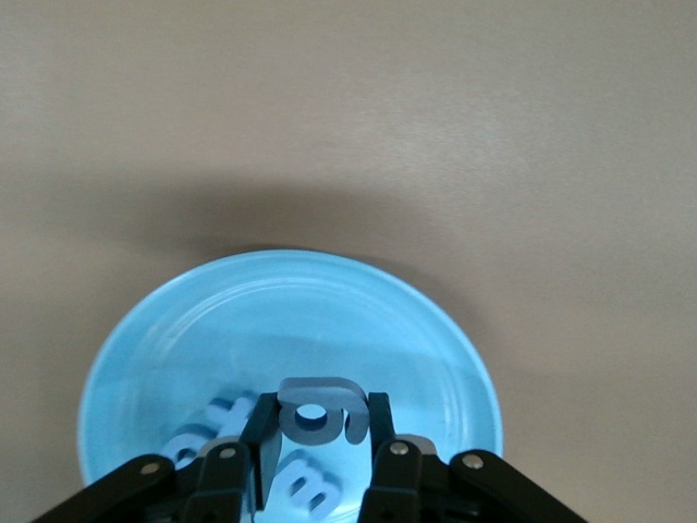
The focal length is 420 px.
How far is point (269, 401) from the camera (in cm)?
14.9
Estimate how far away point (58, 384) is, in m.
0.215
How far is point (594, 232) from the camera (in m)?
0.201
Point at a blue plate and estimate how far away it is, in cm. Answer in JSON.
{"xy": [245, 321], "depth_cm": 20.4}
